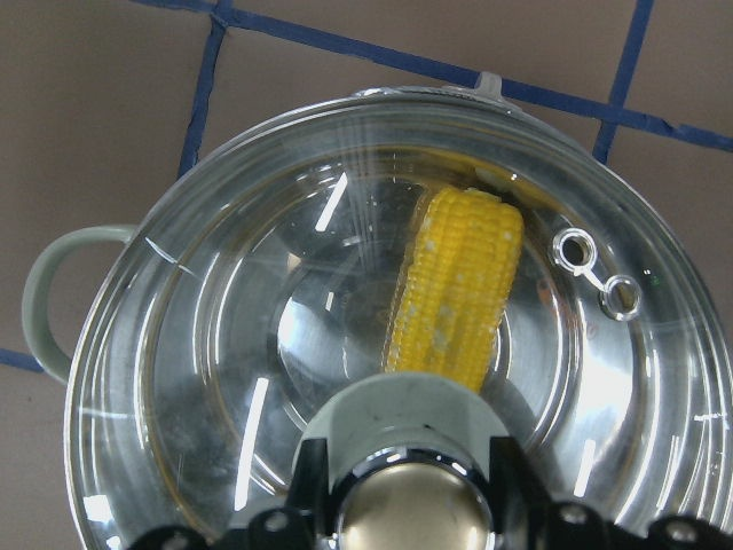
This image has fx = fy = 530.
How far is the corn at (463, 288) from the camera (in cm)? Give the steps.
Actual size ≈ 4.9 cm
Endpoints: (403, 272), (506, 300)
Size in the image = √((506 − 403)² + (300 − 272)²) = 107 px
Distance from the camera = focal length × actual size / size in the image = 530 × 4.9 / 107 = 24.3 cm
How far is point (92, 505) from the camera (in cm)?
19.8
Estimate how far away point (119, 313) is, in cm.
20.2
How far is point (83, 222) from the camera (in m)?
0.329
